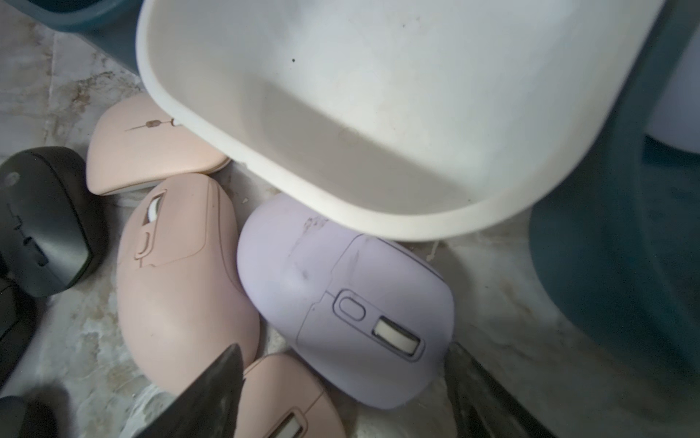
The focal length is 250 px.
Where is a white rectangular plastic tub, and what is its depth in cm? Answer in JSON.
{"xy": [416, 114], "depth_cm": 13.1}
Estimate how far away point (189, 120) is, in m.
0.083
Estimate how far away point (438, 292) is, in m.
0.094
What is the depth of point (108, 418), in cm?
13.9
